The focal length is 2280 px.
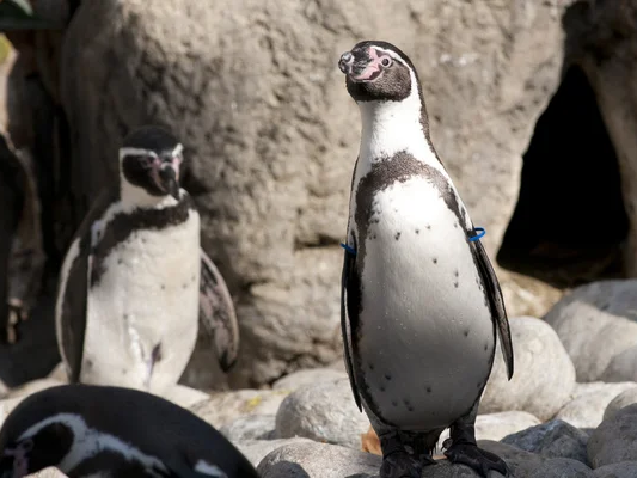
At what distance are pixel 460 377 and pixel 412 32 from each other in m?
6.50

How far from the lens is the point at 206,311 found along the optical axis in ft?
36.5

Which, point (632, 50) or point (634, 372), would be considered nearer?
point (634, 372)

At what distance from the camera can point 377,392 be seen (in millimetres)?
5899

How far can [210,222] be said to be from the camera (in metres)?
12.2

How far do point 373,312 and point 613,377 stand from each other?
3757 millimetres

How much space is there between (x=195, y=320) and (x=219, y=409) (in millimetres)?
894

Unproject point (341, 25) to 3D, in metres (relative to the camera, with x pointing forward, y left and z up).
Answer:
(11.82, -0.12, 1.11)

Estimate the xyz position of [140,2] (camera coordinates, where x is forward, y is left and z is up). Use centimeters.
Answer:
(1205, 94, 125)

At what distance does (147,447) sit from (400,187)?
1.17 metres

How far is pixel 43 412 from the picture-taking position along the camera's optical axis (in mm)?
4917

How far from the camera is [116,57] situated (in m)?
12.4

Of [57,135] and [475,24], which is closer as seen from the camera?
[475,24]

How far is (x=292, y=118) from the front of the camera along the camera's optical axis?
39.3ft

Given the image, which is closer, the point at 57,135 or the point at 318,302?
the point at 318,302

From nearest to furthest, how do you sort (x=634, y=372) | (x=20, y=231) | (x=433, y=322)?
(x=433, y=322)
(x=634, y=372)
(x=20, y=231)

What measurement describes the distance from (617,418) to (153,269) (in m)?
3.33

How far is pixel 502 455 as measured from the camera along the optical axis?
6.28 m

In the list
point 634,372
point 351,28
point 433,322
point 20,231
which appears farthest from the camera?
point 20,231

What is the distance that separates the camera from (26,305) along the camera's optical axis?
14528 millimetres

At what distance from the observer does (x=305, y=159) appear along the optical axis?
12.1 m

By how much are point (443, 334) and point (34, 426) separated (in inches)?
50.5

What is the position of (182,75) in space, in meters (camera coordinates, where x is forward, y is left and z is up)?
(11.95, 0.72, 0.86)
